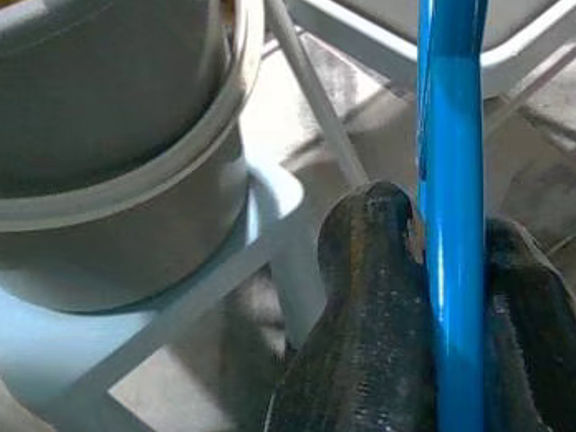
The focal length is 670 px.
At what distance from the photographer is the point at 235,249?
0.609 m

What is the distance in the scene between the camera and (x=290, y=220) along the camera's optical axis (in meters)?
0.634

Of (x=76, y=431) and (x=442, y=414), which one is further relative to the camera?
(x=76, y=431)

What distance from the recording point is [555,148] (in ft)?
3.164

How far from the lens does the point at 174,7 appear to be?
38.7cm

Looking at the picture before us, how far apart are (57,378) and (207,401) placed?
0.300 metres

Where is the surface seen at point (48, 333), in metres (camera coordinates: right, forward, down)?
(-0.195, 0.583, 0.098)

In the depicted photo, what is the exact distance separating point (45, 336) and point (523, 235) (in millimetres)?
563

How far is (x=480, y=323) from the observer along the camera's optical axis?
0.064 meters

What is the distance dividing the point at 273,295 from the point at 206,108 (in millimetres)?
465

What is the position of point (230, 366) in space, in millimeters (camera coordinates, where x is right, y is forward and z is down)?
(-70, 850, 188)

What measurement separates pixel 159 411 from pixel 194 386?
49 millimetres

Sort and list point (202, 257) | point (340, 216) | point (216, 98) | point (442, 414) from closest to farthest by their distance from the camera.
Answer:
point (442, 414)
point (340, 216)
point (216, 98)
point (202, 257)

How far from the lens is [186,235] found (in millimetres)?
549

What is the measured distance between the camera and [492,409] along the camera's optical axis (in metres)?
0.060

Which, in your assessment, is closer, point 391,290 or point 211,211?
point 391,290

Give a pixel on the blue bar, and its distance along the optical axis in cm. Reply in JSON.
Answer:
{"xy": [454, 171], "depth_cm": 7.0}

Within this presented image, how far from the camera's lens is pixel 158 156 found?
44.8 cm
